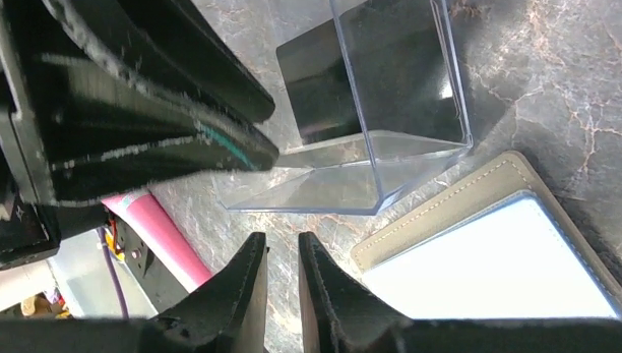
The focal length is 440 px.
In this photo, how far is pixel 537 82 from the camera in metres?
0.152

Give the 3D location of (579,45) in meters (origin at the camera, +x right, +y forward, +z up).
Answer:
(0.083, 0.141, 0.040)

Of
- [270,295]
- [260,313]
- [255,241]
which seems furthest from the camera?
[270,295]

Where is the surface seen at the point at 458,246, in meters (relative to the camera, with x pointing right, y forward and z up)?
(0.063, 0.192, -0.030)

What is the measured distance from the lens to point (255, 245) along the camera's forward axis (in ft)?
0.410

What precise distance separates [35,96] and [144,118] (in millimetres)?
34

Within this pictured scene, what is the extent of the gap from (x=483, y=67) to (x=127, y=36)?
122mm

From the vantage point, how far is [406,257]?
0.704 feet

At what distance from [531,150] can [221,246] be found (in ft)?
0.802

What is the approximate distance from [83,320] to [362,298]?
64 mm

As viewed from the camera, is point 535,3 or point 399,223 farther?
point 399,223

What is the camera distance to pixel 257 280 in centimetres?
10.1

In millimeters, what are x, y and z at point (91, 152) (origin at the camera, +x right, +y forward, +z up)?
(-65, 127, 7)

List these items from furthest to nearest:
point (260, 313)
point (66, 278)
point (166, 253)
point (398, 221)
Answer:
point (66, 278), point (166, 253), point (398, 221), point (260, 313)

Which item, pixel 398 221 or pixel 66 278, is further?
pixel 66 278

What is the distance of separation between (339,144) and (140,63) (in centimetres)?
12.3

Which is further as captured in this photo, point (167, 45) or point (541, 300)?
point (541, 300)

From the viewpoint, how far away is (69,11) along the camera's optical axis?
8.4 centimetres

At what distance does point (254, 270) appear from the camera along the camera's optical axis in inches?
4.11

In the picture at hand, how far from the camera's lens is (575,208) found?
0.508 feet

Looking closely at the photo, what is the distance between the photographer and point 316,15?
0.209m

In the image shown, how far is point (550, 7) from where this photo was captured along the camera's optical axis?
143 mm

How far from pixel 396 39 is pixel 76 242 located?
0.664 m
